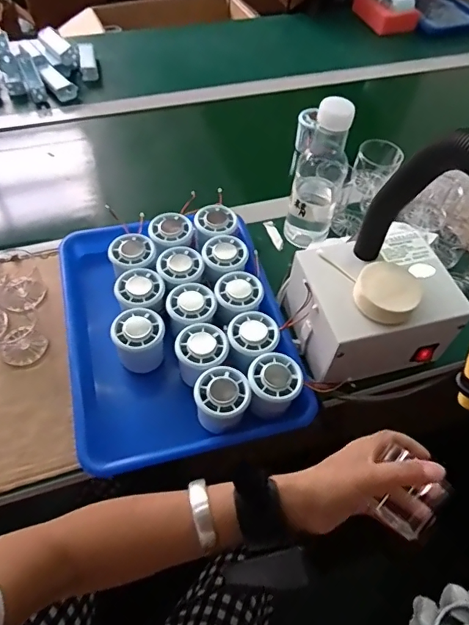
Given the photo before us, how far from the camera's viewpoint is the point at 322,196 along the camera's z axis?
62.7 centimetres

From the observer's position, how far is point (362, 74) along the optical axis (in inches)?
38.34

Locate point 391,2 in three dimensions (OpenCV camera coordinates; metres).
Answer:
(0.354, -0.701, 1.047)

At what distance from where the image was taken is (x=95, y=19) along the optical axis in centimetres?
116.1

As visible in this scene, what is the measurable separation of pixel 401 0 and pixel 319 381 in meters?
0.976

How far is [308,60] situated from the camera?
3.616 feet

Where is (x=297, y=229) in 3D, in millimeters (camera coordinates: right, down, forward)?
(92, -122, 678)

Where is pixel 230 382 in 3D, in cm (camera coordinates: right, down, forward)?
(-0.4, 7.2, 47.5)

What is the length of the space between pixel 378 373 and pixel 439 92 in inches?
36.70

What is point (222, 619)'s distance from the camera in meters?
0.599

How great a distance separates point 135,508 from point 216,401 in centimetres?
13.0

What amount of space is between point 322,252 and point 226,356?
0.518 ft

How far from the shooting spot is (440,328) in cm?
48.5

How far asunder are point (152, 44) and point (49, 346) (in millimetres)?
818

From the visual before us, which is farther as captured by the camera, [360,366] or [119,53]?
[119,53]

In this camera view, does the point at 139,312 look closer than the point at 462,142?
No

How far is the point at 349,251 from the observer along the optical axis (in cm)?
52.6

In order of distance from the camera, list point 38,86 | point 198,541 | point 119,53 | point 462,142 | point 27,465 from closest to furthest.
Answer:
point 462,142 → point 198,541 → point 27,465 → point 38,86 → point 119,53

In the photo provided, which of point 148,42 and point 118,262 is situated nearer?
point 118,262

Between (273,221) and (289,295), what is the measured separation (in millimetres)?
158

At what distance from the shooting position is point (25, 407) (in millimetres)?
503

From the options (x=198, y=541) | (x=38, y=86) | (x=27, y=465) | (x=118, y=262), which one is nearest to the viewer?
(x=198, y=541)

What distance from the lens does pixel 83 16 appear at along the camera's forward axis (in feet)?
3.743
